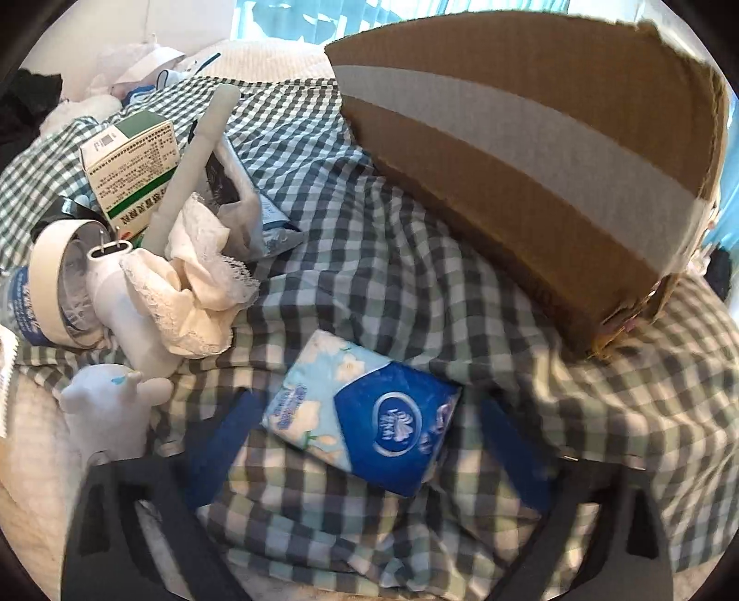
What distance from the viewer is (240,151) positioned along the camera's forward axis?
0.834 ft

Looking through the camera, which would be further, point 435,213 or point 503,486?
point 435,213

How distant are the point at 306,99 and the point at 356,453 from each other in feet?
1.43

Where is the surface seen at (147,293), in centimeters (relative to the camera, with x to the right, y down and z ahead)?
(-8.3, -0.6, 8.3)

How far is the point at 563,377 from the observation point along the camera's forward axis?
97 millimetres

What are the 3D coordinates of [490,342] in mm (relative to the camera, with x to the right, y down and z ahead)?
(53, 14, 114)

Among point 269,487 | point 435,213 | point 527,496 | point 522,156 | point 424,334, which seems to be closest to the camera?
point 527,496

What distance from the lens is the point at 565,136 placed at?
6.0 centimetres

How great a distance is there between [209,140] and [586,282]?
7.76 inches

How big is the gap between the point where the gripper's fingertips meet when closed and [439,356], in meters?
0.04

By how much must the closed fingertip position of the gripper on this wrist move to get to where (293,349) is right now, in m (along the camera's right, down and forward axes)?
(-0.040, -0.016, 0.015)

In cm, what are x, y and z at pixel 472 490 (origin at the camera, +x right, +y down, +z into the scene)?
(4.2, 7.3, 9.4)

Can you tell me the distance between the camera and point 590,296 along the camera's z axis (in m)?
0.09

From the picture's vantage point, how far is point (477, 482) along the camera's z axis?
0.09m

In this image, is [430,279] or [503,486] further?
[430,279]

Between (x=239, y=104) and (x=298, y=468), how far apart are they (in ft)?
1.42

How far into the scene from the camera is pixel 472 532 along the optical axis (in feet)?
0.30

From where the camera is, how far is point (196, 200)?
0.410 feet

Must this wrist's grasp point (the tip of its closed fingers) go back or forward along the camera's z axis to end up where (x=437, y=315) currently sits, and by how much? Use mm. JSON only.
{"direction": "forward", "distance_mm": 21}

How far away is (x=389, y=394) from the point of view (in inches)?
4.33

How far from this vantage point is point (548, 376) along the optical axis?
0.307 ft

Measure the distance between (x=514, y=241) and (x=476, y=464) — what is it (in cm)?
9.7

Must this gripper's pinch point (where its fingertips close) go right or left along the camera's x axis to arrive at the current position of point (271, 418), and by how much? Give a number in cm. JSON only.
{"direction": "left", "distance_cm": 4.3}

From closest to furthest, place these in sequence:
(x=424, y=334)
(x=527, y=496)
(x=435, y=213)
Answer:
(x=527, y=496) < (x=424, y=334) < (x=435, y=213)

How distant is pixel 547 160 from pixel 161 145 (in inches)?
9.11

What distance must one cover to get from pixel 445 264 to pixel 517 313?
0.157ft

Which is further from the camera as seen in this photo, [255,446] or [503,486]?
[255,446]
